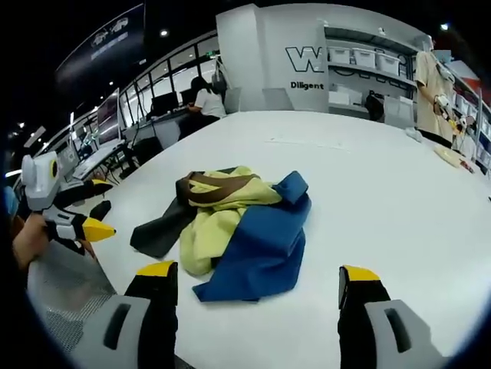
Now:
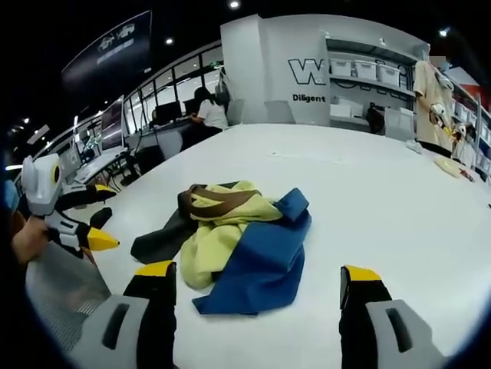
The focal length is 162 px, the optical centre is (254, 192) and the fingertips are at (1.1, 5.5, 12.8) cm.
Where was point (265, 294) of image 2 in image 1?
[266, 279]
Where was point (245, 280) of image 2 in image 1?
[245, 266]
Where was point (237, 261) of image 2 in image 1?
[236, 246]
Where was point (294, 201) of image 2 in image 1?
[293, 184]
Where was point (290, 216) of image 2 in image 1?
[289, 199]
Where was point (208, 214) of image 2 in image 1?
[206, 200]
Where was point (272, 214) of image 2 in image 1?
[271, 197]
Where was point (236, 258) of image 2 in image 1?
[236, 243]
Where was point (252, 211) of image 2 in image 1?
[251, 195]
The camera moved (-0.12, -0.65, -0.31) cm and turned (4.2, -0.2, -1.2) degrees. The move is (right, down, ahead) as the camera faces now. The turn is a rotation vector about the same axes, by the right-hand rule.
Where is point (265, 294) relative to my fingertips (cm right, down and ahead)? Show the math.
Same point in image 1: (266, 279)
Lens distortion: too large to triangulate
Depth ≈ 16.1 cm
Right of the camera ≈ 1.3 cm
Down from the camera ≈ 11.7 cm
From the fingertips = (right, down, depth) - fingertips = (1.3, 11.7, 16.1) - (1.1, 5.5, 12.8) = (0.2, 6.2, 3.3) cm
Would closing now pinch that exact spot? no
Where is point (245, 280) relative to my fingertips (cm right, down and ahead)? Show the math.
Same point in image 1: (245, 266)
Lens distortion: too large to triangulate
Depth ≈ 17.3 cm
Right of the camera ≈ -1.2 cm
Down from the camera ≈ 10.5 cm
From the fingertips = (right, down, depth) - fingertips = (-1.2, 10.5, 17.3) - (1.1, 5.5, 12.8) = (-2.3, 5.0, 4.5) cm
Would closing now pinch that exact spot? no
